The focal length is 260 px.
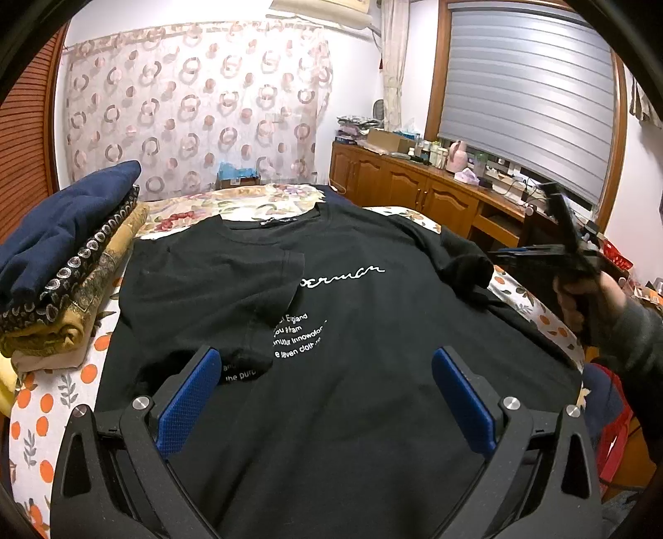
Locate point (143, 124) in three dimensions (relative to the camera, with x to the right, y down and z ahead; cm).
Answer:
(-133.7, -114.8, 128.6)

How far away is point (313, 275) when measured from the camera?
0.934 ft

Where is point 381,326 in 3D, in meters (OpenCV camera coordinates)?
(0.053, 0.044, 0.234)

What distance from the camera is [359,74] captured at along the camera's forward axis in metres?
1.78

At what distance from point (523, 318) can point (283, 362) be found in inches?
11.69

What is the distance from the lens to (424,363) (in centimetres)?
20.3

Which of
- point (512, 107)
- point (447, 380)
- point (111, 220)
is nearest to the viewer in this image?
point (447, 380)

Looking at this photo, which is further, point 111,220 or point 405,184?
point 405,184

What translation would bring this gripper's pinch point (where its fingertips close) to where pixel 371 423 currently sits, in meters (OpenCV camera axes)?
(0.032, 0.064, 0.024)

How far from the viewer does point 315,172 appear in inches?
84.97

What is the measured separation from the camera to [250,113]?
1.66 metres

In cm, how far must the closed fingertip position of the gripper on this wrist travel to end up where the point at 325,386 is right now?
6.2

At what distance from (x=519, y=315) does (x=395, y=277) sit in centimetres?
17.7

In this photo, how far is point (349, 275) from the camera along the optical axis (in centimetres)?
29.3

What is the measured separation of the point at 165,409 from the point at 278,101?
2210 mm

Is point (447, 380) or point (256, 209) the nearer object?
point (447, 380)

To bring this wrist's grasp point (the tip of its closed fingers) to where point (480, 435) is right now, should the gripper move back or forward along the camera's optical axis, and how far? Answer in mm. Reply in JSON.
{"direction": "back", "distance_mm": 70}

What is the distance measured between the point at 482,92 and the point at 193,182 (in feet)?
7.53

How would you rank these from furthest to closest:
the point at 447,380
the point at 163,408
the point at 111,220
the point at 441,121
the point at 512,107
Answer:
the point at 441,121, the point at 512,107, the point at 111,220, the point at 447,380, the point at 163,408

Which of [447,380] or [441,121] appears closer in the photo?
[447,380]

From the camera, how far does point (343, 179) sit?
2141 millimetres

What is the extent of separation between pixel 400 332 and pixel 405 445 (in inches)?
4.36

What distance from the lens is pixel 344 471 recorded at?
0.406 feet

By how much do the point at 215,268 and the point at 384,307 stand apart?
185 millimetres

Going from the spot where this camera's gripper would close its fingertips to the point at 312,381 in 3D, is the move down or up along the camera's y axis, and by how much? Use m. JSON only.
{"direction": "down", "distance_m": 0.040}

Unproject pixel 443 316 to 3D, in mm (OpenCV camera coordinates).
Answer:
(130, 40, 258)

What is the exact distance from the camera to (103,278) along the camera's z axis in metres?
0.20
